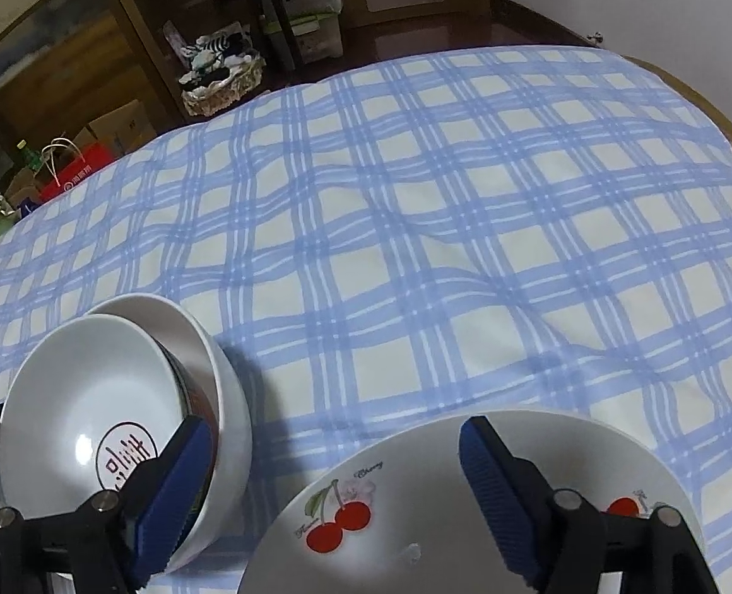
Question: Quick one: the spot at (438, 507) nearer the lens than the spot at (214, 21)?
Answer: Yes

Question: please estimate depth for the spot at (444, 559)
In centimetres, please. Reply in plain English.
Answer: Approximately 12.7 centimeters.

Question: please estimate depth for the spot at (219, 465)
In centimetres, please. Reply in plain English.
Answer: 12.0 centimeters from the camera.

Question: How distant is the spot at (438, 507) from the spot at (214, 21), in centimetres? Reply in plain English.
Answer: roughly 157.2 centimeters

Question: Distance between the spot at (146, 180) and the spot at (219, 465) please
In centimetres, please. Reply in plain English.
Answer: Roughly 30.6 centimeters in a straight line.

